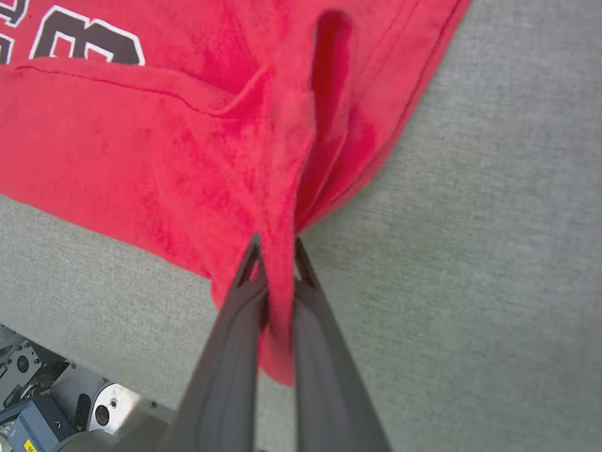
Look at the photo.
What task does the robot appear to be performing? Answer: Manipulating or folding a garment
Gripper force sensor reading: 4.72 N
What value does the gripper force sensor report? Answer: 4.72 N
distance camera the spot at pixel 429,173
(Unit: centimeters) Answer: About 12.8 cm from the camera.
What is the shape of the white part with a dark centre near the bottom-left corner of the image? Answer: Rounded
Estimate the distance from the camera to the spot at pixel 282,54. (Unit: centimeters) Answer: The depth is 12.3 cm.
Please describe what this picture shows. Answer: A dark two-fingered gripper pinches part of a red garment with white and black lettering above a grey surface, with some equipment visible in the bottom-left corner.
